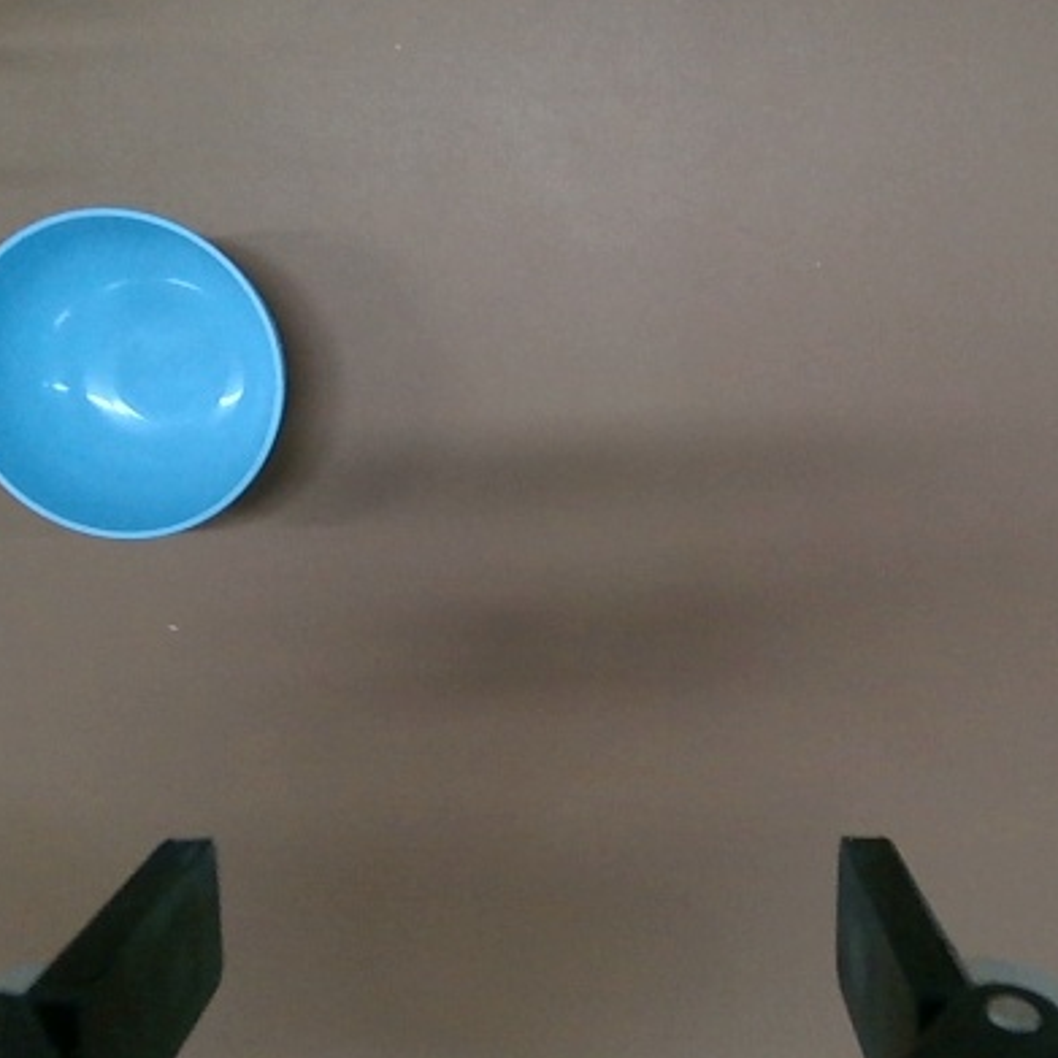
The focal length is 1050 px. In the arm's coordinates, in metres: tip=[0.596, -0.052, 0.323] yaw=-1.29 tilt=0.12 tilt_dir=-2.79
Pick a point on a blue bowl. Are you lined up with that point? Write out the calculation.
Blue bowl: at (117, 355)
Where the gripper would land: (569, 452)
Error right in the picture ≈ -0.199 m
Error up in the picture ≈ 0.049 m
Picture right, in the arm's axes = (cos(yaw), sin(yaw)) = (cos(-1.29), sin(-1.29)) = (0.277, -0.961)
Picture up, in the arm's axes = (-sin(yaw), cos(yaw)) = (0.961, 0.277)
Move = error right × picture right + error up × picture up = -0.199 × (0.277, -0.961) + 0.049 × (0.961, 0.277) = (-0.008, 0.205) m
Goal = tip + move = (0.596, -0.052) + (-0.008, 0.205) = (0.588, 0.153) m
Length of the move = √((-0.008)² + 0.205²) = 0.205 m
Lined up (within 0.02 m)? 0.205 ≥ 0.02, so no
